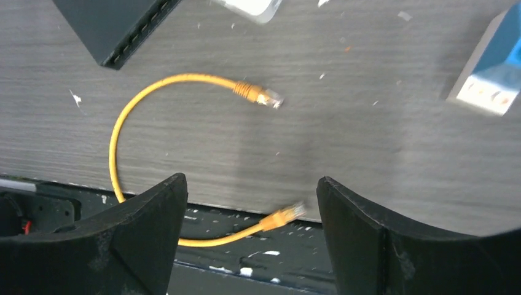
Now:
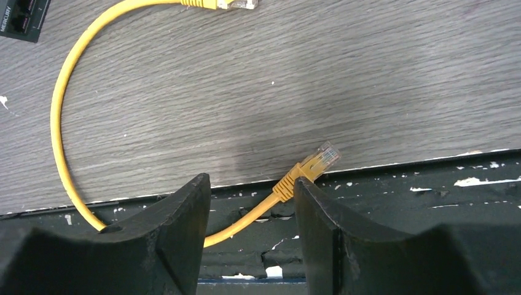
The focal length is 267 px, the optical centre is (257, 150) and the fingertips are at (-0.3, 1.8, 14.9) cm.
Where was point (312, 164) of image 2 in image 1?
[287, 212]
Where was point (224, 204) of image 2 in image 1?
[224, 220]
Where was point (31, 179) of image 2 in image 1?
[82, 162]
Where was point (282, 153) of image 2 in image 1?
[272, 198]
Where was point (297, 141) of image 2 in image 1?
[284, 193]
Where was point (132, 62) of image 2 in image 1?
[186, 108]
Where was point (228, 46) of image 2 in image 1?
[255, 121]
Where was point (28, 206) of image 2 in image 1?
[72, 180]
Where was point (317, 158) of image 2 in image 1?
[291, 210]
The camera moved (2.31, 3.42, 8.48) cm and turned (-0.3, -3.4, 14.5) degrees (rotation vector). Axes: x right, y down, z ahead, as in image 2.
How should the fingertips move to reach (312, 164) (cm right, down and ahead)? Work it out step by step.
Match in image 1: (287, 212)
Lens distortion: small
Corrected for the turn = (287, 212) rotated by (0.3, 3.4, -14.5) degrees = (318, 200)
Parallax in y = 200 − 164 = 36 px
Pixels from centre = 200 − 150 = 50 px
Depth = (focal length × move down − pixels from centre × move ahead) / parallax = (267 × 3.42 − 50 × 8.48) / 36 = (913.14 − 424) / 36 = 489.14 / 36 = 13.6 cm
Right of the camera = (x − centre x) × depth / focal length = (312 − 257) × 13.6 / 267 = 2.8 cm
Down from the camera = (y − centre y) × depth / focal length = (164 − 150) × 13.6 / 267 = 0.7 cm
From the fingertips = (right, down, depth) − fingertips = (2.8, 0.7, 13.6) − (-0.3, 1.8, 14.9) = (3.1, -1.1, -1.3) cm
If I closed now, would that point be between the fingertips? maybe
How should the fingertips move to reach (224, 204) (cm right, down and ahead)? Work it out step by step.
Match in image 1: (224, 220)
Lens distortion: small
Corrected for the turn = (224, 220) rotated by (0.3, 3.4, -14.5) degrees = (258, 222)
Parallax in x = 258 − 224 = 34 px
Pixels from centre = 258 − 257 = 1 px
Depth = (focal length × move right − pixels from centre × move ahead) / parallax = (267 × 2.31 − 1 × 8.48) / 34 = (616.77 − 8.48) / 34 = 608.29 / 34 = 17.9 cm
Right of the camera = (x − centre x) × depth / focal length = (224 − 257) × 17.9 / 267 = -2.2 cm
Down from the camera = (y − centre y) × depth / focal length = (204 − 150) × 17.9 / 267 = 3.6 cm
From the fingertips = (right, down, depth) − fingertips = (-2.2, 3.6, 17.9) − (-0.3, 1.8, 14.9) = (-1.9, 1.8, 3.0) cm
If I closed now, would that point be between the fingertips? no
